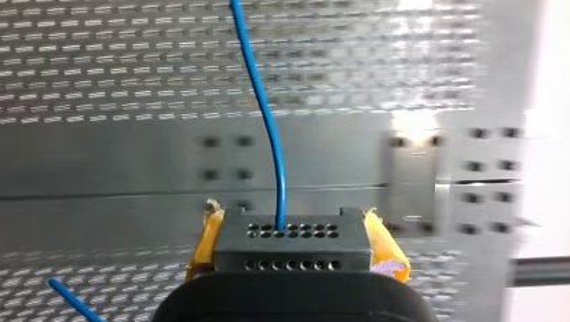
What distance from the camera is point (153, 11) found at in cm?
35.7

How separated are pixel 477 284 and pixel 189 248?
10.91 inches

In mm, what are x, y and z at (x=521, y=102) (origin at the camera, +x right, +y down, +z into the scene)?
(212, -52, 375)

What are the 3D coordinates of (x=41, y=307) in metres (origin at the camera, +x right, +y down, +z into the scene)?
(-0.229, 0.138, 0.389)

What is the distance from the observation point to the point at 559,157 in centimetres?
40.8

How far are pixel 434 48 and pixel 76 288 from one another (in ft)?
1.287

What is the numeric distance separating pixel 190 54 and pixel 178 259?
0.187 meters

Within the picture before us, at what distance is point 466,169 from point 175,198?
0.879 feet

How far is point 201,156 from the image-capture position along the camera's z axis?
0.374m

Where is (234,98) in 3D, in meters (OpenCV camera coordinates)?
(-0.044, -0.055, 0.368)

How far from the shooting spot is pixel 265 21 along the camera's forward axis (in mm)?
360

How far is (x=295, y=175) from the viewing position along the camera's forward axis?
379 mm

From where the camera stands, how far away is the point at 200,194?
0.379 m

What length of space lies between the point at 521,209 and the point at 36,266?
1.561 feet

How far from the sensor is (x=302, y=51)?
36.4cm

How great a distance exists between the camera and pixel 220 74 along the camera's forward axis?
0.365 m

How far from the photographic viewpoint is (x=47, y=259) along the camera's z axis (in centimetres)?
38.3

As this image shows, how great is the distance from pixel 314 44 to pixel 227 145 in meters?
0.117
